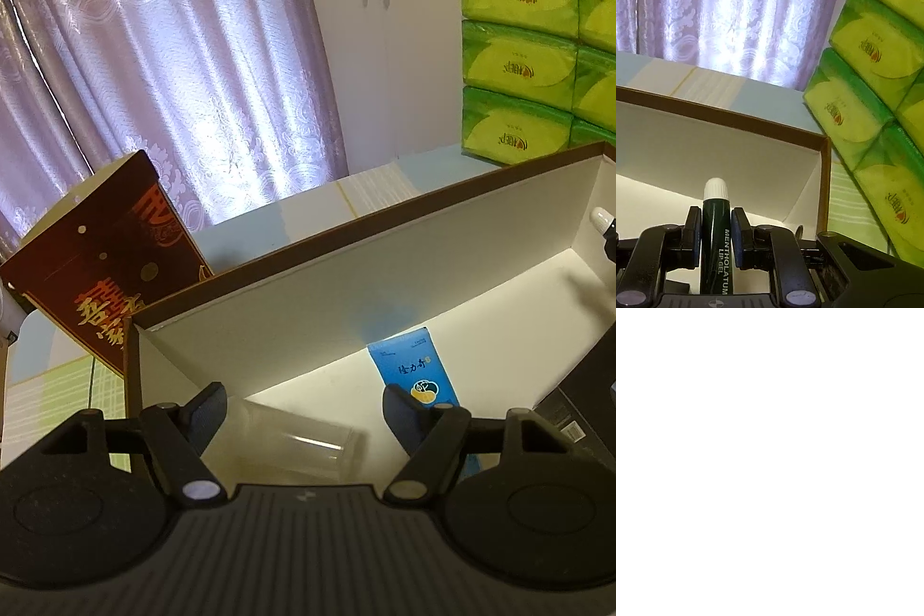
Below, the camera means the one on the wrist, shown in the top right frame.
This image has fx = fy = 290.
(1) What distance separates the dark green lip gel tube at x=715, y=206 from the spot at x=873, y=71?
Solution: 0.219 m or so.
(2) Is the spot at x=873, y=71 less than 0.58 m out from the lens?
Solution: Yes
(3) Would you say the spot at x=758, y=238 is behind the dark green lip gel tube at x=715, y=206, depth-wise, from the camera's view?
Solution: No
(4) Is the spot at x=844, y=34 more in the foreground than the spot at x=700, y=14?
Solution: Yes
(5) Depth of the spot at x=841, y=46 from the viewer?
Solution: The camera is 0.300 m from the spot at x=841, y=46.
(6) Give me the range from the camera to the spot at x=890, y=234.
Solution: Approximately 0.254 m.
